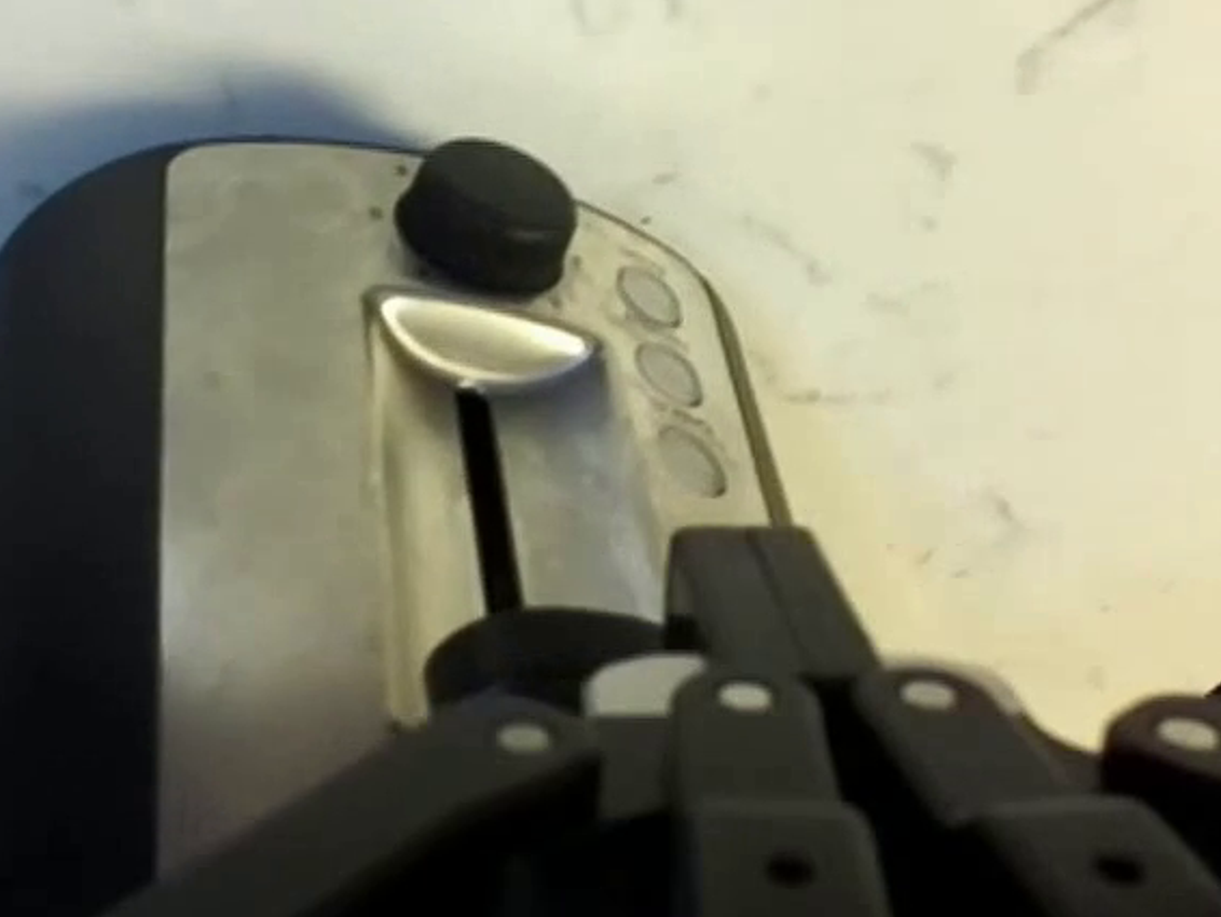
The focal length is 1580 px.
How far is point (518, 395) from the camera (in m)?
0.242
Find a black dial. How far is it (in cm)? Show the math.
Pixel: (486, 214)
Edges: (413, 179), (564, 254)
Size in the image = sqrt((564 - 413)^2 + (254 - 179)^2) = 169 px
True size: about 2.7 cm
Depth = focal length * true size / size in the image = 1580 * 2.7 / 169 = 25.2 cm
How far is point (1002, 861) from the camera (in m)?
0.100
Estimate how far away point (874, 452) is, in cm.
38.1
